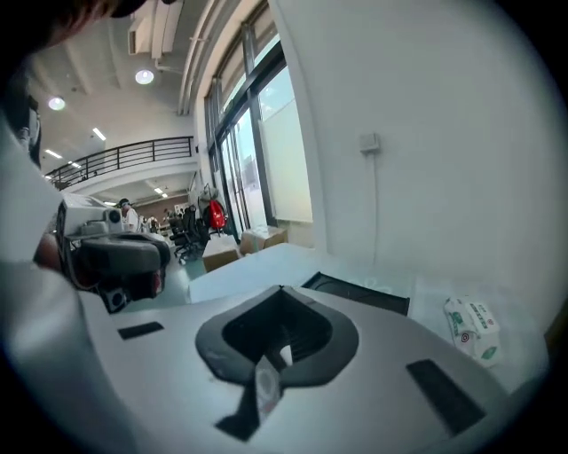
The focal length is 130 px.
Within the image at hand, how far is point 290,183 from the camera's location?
1449 mm

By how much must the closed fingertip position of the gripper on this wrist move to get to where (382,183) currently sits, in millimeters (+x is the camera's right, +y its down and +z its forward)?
(454, -229, 413)

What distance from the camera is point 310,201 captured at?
52.11 inches

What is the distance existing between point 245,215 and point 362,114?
7.454ft

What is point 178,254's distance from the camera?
290.8cm

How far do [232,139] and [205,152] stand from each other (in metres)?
1.843

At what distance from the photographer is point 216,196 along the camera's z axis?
9.343 feet

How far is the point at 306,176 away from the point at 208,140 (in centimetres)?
365.6

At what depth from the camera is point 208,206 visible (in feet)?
9.006

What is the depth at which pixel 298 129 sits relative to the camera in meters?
1.154

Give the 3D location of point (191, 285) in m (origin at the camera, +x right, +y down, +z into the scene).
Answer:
(-0.420, 0.288, 0.505)

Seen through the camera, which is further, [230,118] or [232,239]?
[230,118]

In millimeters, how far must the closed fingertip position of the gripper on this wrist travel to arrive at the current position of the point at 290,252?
656

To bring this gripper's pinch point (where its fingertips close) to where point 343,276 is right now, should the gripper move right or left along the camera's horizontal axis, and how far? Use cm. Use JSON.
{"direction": "right", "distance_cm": 23.5}

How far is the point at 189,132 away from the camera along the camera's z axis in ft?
11.184

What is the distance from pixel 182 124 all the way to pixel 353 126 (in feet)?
17.428

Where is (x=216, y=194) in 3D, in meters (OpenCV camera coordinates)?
(-1.552, -0.641, 2.852)

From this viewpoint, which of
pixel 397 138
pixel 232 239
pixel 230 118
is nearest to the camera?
pixel 397 138

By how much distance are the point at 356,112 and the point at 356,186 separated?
37.4 cm

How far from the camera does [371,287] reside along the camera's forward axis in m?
0.368

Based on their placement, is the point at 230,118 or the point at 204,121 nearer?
the point at 230,118

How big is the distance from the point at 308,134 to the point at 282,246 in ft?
2.342

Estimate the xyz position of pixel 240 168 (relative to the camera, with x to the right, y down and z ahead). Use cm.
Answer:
(-74.9, -95.4, 219.0)

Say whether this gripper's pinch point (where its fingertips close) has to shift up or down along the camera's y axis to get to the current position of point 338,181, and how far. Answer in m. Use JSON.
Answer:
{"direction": "up", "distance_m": 0.277}

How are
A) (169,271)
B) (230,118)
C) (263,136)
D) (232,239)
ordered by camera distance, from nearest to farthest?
(232,239)
(263,136)
(230,118)
(169,271)

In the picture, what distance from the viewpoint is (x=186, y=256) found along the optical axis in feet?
9.068

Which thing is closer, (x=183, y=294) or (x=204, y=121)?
(x=183, y=294)
